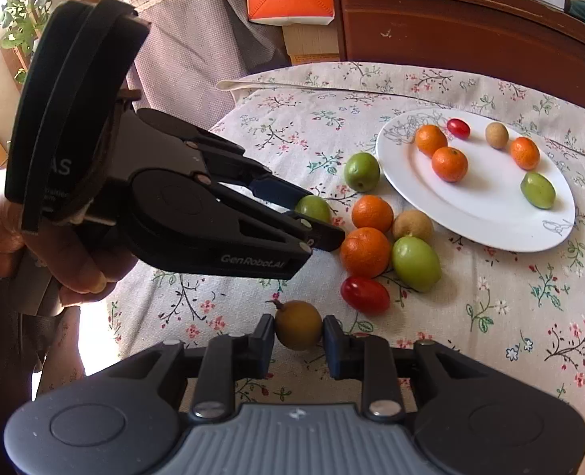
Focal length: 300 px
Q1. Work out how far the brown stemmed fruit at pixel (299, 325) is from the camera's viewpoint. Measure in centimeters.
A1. 12.6 cm

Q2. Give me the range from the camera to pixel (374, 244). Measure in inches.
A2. 6.9 in

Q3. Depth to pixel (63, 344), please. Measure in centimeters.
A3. 19.6 cm

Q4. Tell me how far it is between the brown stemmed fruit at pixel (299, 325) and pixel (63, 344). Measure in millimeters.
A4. 227 mm

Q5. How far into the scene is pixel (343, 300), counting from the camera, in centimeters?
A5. 18.2 cm

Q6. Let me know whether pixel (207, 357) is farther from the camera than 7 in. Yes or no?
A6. no

